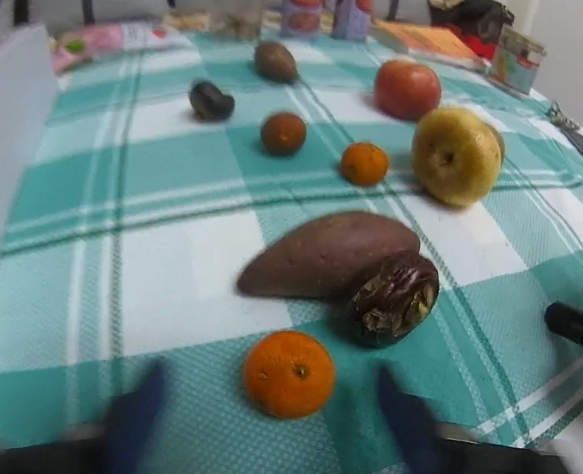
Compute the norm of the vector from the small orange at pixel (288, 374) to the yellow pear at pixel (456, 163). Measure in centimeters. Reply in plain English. Roughly 16.8 centimeters in a straight line.
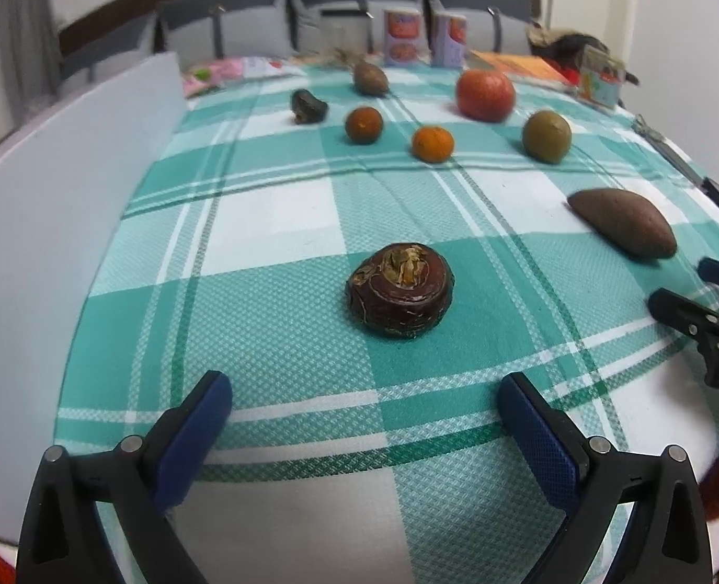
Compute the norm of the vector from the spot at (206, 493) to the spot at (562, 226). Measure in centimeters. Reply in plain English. Roughly 23.2 centimeters in a straight line.
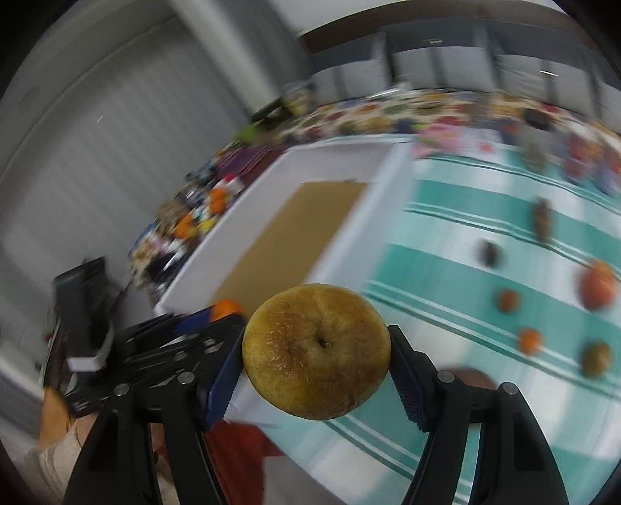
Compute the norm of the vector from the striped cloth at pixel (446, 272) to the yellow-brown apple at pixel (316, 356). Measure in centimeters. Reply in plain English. Roughly 27.6 centimeters in a straight line.
